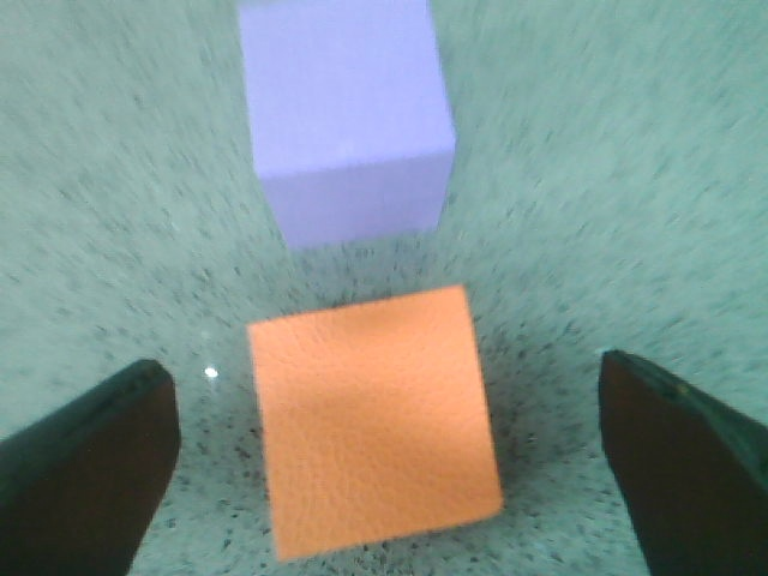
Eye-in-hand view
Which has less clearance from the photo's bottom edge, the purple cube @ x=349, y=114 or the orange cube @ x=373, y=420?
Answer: the orange cube
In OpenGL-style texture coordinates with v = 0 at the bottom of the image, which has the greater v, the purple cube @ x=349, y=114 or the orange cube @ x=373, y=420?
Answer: the purple cube
